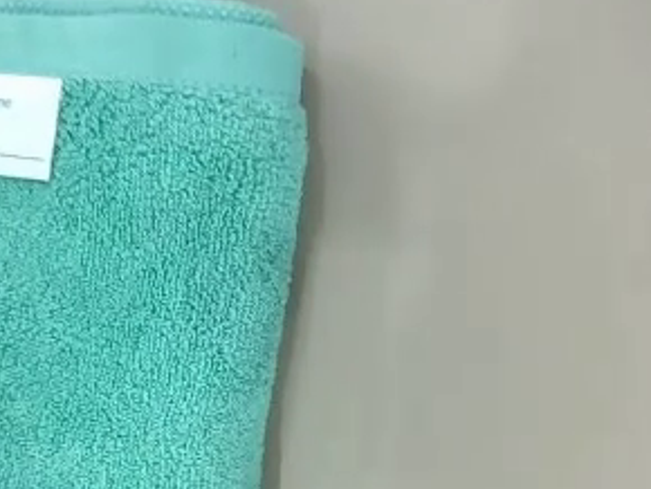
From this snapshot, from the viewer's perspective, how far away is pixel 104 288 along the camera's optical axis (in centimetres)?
22.9

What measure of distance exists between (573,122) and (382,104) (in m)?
0.055

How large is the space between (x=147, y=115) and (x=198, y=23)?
3.0cm

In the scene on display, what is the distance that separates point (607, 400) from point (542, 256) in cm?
4.6

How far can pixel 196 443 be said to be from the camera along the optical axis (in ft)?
0.761

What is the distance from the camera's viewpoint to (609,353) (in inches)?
8.84

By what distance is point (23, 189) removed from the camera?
0.756 ft

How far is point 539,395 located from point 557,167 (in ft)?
0.214

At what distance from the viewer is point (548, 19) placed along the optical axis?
0.223 meters

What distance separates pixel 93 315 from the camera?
23.0cm

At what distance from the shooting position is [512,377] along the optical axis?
0.230 m

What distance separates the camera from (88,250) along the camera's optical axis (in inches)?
8.97

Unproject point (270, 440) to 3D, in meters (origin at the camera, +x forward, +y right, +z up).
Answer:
(0.243, -0.016, -0.060)

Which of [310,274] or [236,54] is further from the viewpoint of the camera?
[310,274]

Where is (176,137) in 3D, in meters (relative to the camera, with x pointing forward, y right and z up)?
(0.220, -0.040, 0.030)

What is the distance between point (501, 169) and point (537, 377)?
0.197ft

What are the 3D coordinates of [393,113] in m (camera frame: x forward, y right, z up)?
(0.232, 0.020, 0.038)

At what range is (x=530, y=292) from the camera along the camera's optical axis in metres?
0.228

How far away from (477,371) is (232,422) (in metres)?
0.073
